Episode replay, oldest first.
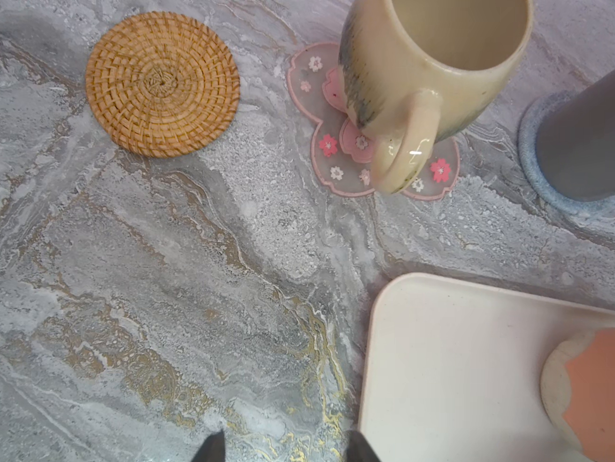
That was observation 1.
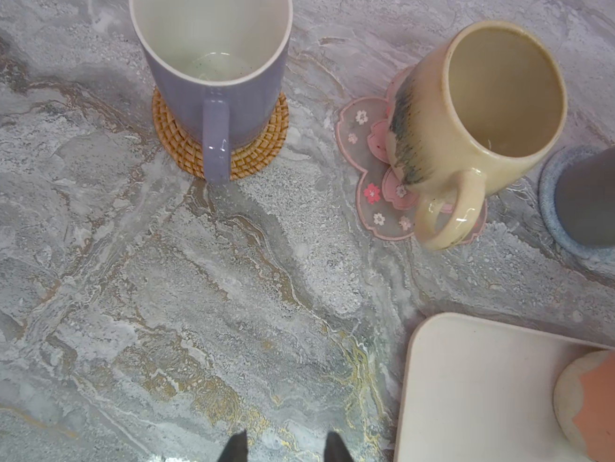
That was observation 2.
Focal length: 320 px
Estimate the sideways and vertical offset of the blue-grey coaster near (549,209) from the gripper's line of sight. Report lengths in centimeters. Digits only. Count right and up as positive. +24.3, +0.3
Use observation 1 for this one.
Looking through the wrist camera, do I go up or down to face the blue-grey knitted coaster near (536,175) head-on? up
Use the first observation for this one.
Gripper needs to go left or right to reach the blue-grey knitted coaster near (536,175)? right
